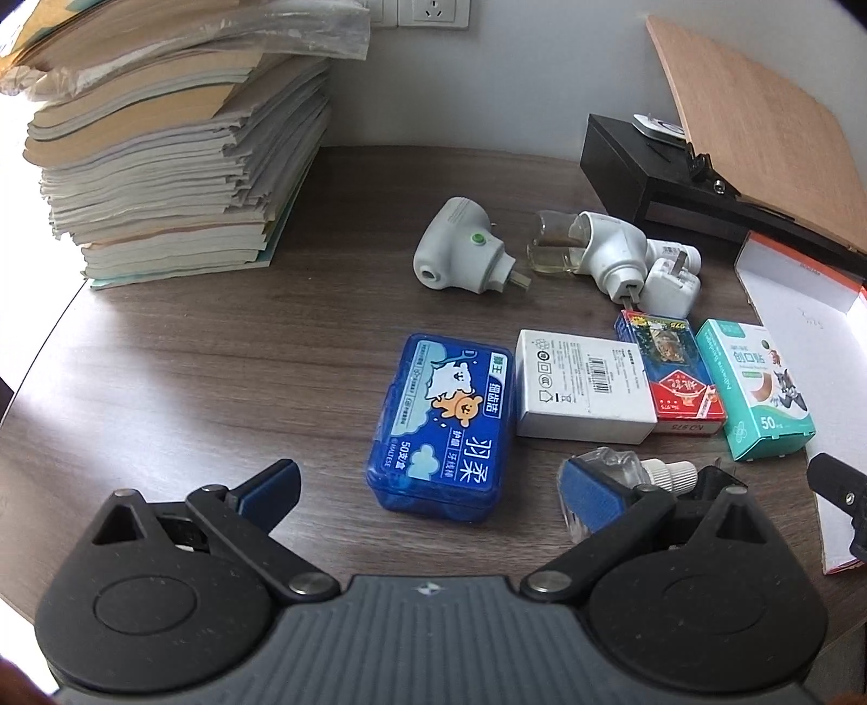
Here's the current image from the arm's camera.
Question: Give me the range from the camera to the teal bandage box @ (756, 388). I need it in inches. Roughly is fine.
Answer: It's about 8 in away.

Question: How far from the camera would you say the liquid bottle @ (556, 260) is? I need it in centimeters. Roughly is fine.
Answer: About 28 cm from the camera.

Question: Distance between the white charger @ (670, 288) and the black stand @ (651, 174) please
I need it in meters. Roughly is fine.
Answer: I get 0.11 m.

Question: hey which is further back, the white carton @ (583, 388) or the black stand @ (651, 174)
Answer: The more distant is the black stand.

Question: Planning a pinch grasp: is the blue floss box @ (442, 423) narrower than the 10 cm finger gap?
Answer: Yes

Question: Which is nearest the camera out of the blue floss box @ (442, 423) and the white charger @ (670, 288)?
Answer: The blue floss box, I think.

